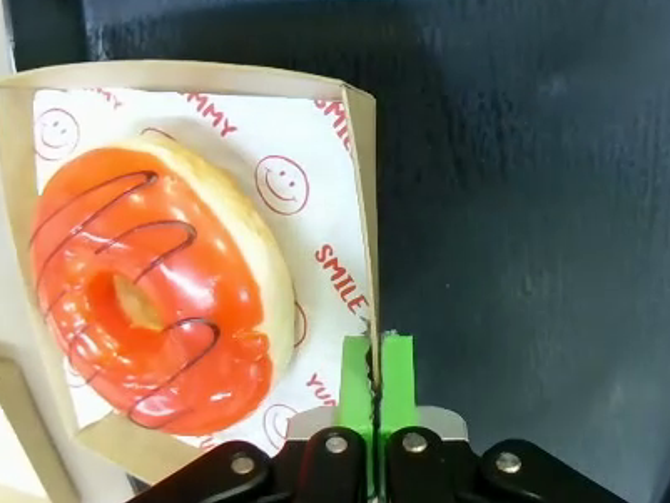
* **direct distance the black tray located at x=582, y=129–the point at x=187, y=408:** 15.1 cm
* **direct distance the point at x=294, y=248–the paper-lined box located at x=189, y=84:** 4.9 cm
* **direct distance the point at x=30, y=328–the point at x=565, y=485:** 27.1 cm
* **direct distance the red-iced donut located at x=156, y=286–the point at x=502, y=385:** 15.1 cm
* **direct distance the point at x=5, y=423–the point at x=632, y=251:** 31.6 cm
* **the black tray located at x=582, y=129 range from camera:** 18.6 cm
